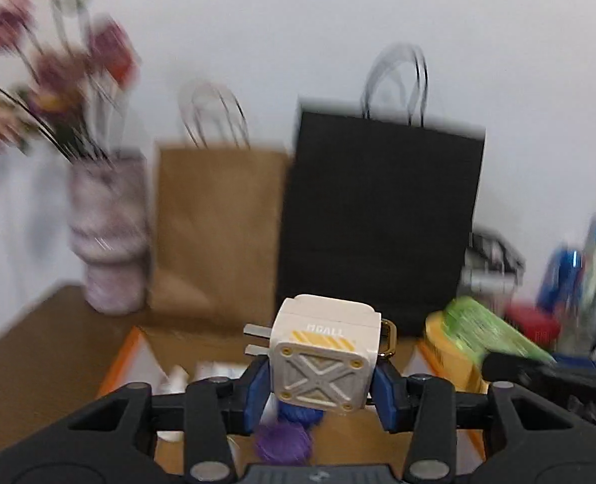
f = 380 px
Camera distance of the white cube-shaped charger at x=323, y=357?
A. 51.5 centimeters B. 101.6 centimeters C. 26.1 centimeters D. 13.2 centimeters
D.
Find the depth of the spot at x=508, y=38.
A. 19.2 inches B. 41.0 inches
A.
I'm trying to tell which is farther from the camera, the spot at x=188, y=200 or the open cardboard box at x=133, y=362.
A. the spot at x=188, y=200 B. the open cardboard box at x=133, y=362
A.
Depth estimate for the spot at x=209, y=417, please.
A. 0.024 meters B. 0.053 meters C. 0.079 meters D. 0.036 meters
C.
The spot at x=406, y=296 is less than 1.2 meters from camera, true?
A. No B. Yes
B.
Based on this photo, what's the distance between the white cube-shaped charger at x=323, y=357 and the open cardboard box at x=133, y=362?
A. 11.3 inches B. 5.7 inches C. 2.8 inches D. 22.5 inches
A.
